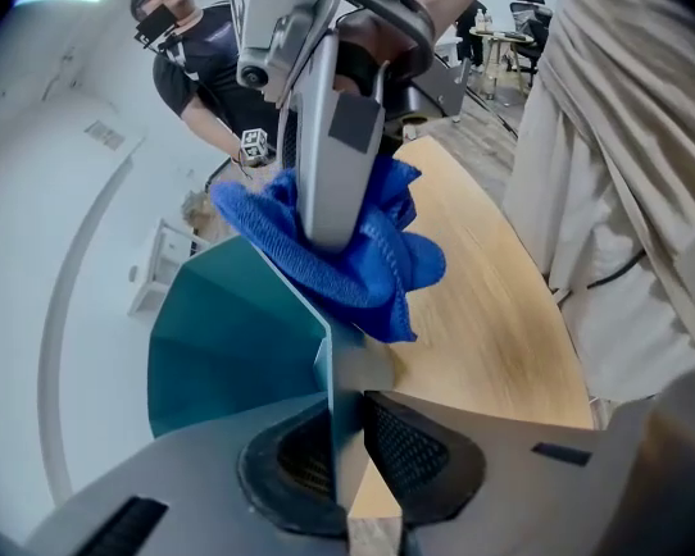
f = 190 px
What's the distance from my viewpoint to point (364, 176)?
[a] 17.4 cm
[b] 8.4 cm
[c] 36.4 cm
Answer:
b
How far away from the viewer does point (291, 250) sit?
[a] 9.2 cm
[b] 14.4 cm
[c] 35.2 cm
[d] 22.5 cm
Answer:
a
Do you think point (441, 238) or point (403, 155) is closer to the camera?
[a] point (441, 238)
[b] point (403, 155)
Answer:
a
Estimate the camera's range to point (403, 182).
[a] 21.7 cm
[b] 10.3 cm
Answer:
b
